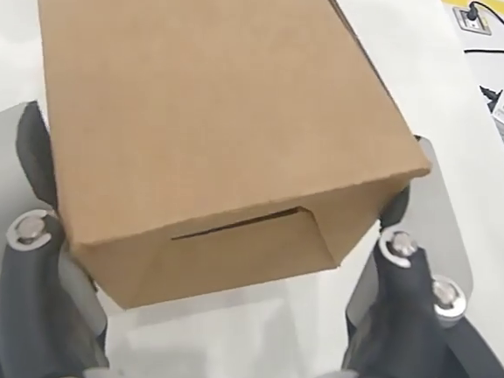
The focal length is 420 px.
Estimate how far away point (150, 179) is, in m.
0.09
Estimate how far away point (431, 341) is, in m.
0.07
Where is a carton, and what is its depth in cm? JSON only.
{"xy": [206, 121], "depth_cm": 9.6}
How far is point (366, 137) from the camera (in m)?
0.10
